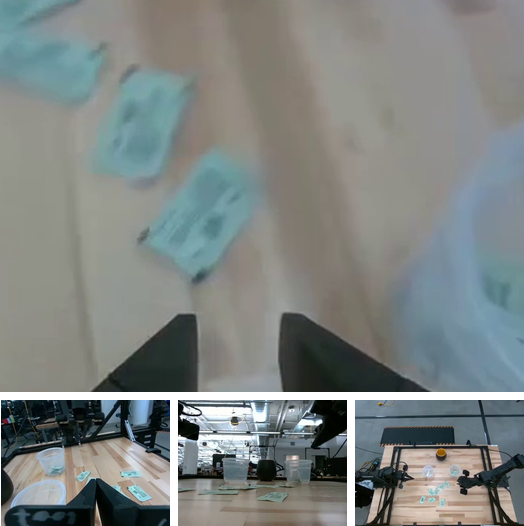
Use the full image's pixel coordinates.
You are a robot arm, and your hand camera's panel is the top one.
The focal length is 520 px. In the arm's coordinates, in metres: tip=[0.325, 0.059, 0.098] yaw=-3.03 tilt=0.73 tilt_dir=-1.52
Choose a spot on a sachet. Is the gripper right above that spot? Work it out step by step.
Sachet: pixel (509, 293)
Spot straight below the gripper: (199, 390)
Offset right in the image ≈ 0.133 m
Offset up in the image ≈ 0.040 m
Image right, in the arm's axes = (cos(yaw), sin(yaw)) = (cos(-3.03), sin(-3.03)) = (-0.994, -0.111)
Image up, in the arm's axes = (-sin(yaw), cos(yaw)) = (0.111, -0.994)
Move = offset right · image right + offset up · image up = 0.133 · (-0.994, -0.111) + 0.040 · (0.111, -0.994) = (-0.128, -0.055) m
Goal = tip + move = (0.325, 0.059) + (-0.128, -0.055) = (0.197, 0.004) m
Length of the move = √((-0.128)² + (-0.055)²) = 0.139 m
Lined up (within 0.02 m)? 0.139 ≥ 0.02, so no
